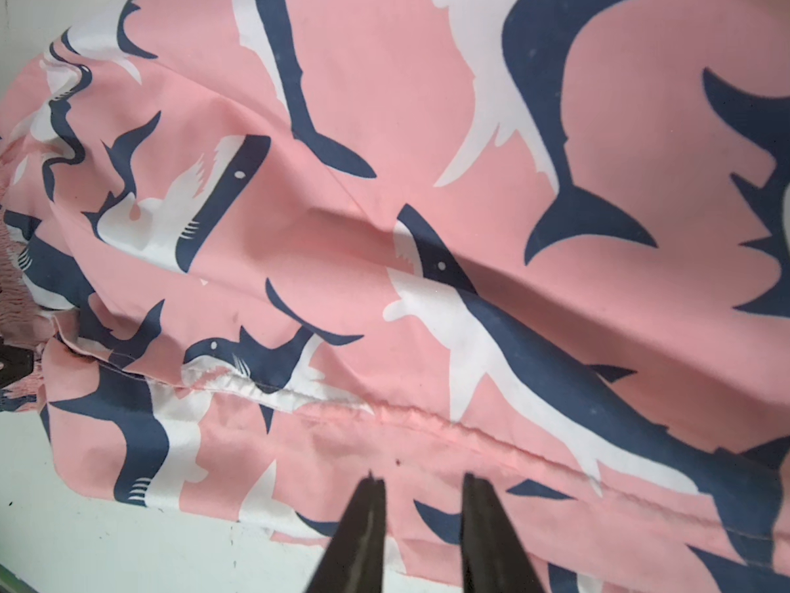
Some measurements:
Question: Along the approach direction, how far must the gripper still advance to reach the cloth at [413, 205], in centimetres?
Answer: ~9.8 centimetres

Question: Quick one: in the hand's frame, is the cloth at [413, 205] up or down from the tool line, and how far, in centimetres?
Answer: 2.6 centimetres up

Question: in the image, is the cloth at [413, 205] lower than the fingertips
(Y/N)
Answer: N

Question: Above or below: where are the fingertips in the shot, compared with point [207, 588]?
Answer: above

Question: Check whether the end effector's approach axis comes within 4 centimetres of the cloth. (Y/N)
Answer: Y

